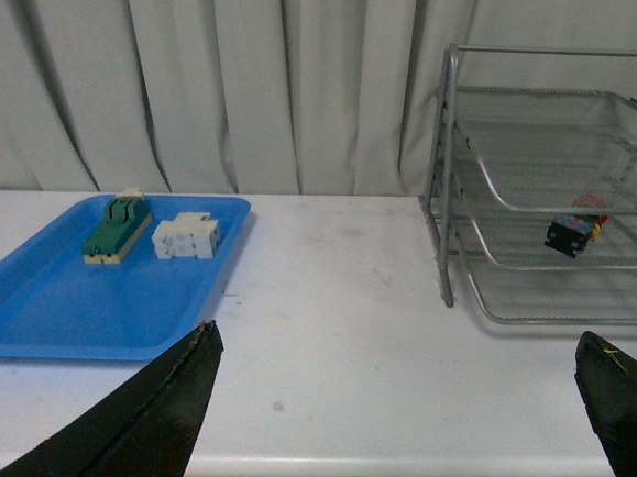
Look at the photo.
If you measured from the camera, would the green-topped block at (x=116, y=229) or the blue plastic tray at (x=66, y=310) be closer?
The blue plastic tray is in front.
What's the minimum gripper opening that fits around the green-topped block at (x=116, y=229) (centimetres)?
It measures about 5.6 cm.
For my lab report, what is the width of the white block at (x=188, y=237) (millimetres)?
My estimate is 85 mm.
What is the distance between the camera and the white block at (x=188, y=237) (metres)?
About 0.566 m from the camera.
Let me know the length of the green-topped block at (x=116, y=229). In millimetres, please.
About 116 mm, I think.
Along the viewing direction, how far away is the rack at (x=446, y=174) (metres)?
The rack at (x=446, y=174) sits about 0.511 m away.
